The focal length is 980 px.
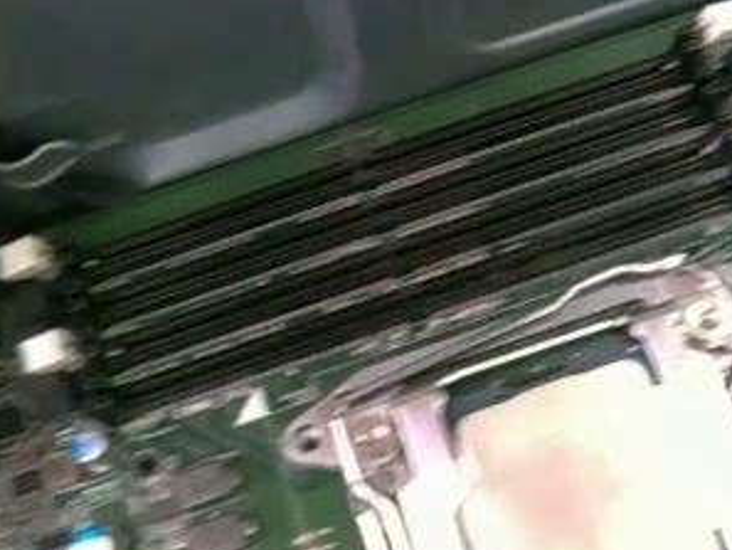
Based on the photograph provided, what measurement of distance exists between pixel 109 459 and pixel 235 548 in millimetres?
33

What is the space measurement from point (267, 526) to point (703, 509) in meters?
0.083

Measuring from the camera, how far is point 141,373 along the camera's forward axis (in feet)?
0.656

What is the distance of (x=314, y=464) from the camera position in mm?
192

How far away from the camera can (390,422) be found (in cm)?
18.9

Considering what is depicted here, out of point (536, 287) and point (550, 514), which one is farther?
point (536, 287)

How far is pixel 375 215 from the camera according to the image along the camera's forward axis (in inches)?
8.05

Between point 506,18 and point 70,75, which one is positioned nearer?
point 70,75

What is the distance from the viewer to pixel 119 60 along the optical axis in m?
0.179

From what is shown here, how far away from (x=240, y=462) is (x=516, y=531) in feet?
0.184

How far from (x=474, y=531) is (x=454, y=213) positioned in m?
0.066

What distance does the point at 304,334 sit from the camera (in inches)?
7.83

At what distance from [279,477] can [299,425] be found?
0.011 metres

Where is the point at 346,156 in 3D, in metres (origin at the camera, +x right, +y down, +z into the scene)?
(-0.004, -0.025, 0.211)

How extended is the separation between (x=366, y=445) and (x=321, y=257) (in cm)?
4.1

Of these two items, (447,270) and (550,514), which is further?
(447,270)

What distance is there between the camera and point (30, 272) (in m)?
0.194

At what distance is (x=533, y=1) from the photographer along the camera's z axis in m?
0.198

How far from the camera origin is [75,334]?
19.3 cm

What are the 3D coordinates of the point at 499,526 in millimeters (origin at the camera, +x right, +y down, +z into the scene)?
(25, 47, 179)

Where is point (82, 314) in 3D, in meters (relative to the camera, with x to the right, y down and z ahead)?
(-0.056, 0.008, 0.197)
